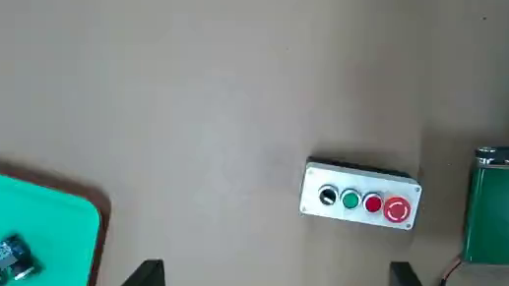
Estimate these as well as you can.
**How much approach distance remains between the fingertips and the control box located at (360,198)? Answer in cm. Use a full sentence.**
Only counting the approach direction, the control box located at (360,198) is forward of the fingertip plane by 39.5 cm.

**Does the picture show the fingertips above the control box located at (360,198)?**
No.

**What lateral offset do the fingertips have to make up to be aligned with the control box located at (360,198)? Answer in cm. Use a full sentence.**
To line the gripper up with the control box located at (360,198), it needs to move 9.0 cm to the right.

